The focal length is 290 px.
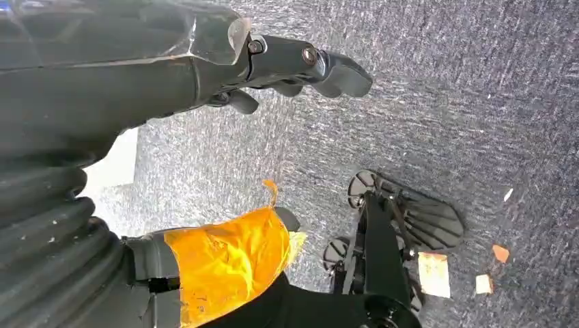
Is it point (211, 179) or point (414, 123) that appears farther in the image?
point (211, 179)

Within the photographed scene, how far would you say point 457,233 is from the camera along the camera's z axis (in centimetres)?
59.0

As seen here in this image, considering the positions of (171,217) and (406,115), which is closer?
(406,115)

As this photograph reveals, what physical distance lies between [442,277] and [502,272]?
112 mm

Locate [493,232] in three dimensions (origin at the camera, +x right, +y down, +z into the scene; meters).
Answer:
(0.386, 0.130, 0.560)

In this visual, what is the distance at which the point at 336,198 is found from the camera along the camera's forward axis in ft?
2.52

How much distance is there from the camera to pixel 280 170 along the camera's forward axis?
0.88 m

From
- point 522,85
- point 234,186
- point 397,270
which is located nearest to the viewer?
point 397,270

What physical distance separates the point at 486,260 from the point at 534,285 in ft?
0.26

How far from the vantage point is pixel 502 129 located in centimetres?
53.9

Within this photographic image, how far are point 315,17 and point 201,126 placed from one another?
562 mm

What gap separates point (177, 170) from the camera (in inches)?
47.16

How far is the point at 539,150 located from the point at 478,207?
0.14 metres

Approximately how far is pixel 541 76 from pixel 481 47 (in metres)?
0.11

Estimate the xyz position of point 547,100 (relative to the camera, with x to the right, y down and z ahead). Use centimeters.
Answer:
(43.8, -11.2, 49.9)

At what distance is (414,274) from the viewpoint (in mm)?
660

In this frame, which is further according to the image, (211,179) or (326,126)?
(211,179)

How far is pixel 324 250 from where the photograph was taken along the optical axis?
0.81m

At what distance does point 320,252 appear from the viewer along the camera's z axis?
817 millimetres

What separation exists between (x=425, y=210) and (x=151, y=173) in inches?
45.71

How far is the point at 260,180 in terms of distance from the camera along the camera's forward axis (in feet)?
3.06

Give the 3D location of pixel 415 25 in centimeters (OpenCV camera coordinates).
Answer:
(25.9, -29.8, 61.9)

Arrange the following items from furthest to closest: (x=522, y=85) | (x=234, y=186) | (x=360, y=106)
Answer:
(x=234, y=186) > (x=360, y=106) > (x=522, y=85)
